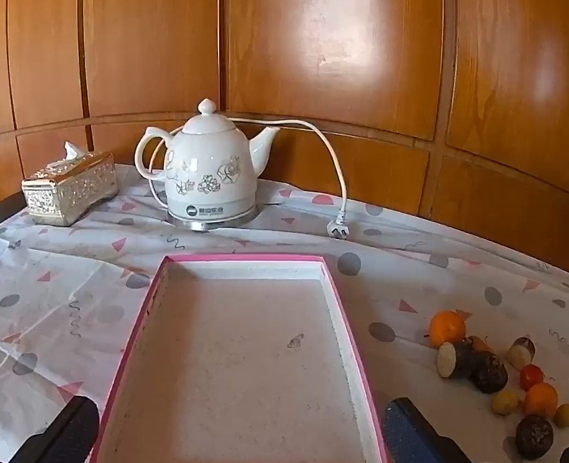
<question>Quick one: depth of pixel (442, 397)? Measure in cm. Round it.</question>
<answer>26 centimeters</answer>
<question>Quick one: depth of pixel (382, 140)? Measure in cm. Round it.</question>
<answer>55 centimeters</answer>
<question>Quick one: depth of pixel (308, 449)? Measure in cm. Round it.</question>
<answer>20 centimeters</answer>
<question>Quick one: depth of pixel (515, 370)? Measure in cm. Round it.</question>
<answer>30 centimeters</answer>
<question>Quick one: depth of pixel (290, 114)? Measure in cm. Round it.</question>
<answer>58 centimeters</answer>
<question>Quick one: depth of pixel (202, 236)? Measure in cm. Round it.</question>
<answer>48 centimeters</answer>
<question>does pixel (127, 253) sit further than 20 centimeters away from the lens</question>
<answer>yep</answer>
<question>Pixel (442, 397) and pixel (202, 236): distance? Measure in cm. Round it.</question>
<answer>37 centimeters</answer>
